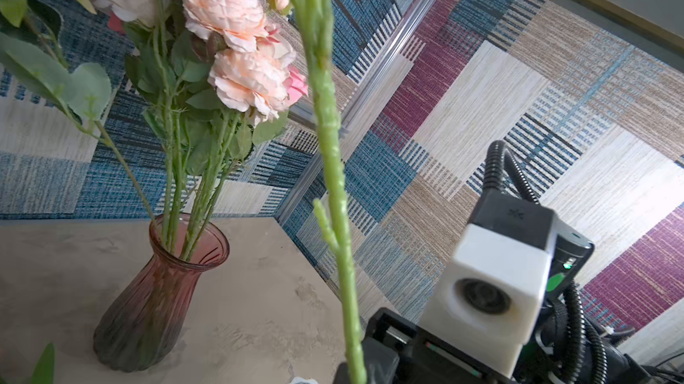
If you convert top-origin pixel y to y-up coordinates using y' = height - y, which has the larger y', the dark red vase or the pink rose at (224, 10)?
The pink rose.
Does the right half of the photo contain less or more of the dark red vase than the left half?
Less.
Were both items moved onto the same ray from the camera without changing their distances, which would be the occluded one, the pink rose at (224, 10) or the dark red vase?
The dark red vase.
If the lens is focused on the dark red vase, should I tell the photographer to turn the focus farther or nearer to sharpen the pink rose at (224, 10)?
Nearer.
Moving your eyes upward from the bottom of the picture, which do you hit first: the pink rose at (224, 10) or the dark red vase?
The dark red vase.
